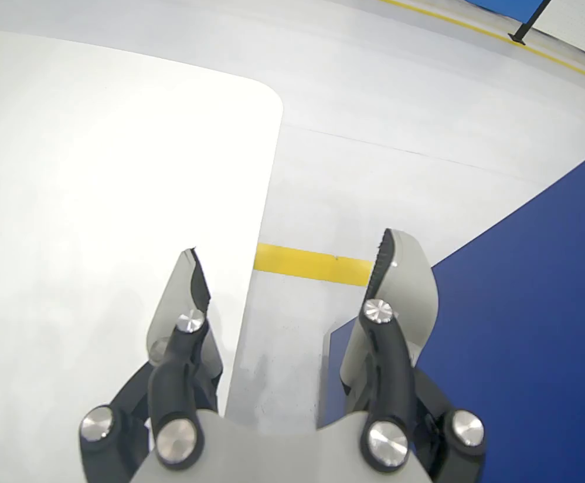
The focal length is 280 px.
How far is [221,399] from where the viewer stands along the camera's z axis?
18.3 cm

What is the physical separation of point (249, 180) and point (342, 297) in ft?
2.211

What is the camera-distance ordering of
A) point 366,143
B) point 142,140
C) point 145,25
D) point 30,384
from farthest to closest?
1. point 145,25
2. point 366,143
3. point 142,140
4. point 30,384

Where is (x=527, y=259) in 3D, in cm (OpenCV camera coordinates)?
(19.0, 1.4, 21.5)

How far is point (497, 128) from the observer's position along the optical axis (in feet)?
4.848

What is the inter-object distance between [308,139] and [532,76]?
1984 millimetres

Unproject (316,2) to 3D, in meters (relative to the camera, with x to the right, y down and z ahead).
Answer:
(0.156, -1.564, 1.788)

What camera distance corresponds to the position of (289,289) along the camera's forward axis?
86.2 cm

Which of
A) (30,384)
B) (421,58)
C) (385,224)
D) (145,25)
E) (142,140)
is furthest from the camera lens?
(421,58)

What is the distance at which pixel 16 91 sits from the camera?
0.279 metres

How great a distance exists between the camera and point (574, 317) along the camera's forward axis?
164 millimetres

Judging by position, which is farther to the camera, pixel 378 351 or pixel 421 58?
pixel 421 58

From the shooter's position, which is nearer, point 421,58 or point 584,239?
point 584,239

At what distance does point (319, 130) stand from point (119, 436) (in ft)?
4.153

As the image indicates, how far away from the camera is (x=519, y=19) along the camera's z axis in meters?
2.069

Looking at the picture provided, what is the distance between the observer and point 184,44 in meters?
1.344

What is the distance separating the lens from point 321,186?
106.1 cm

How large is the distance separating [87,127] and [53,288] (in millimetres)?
168

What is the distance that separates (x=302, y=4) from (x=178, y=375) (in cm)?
227.1

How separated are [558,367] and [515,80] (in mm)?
2440

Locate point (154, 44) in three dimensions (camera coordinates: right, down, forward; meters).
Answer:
(-0.656, -0.934, 1.308)

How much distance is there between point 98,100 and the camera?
0.293 m

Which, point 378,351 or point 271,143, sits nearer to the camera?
point 378,351
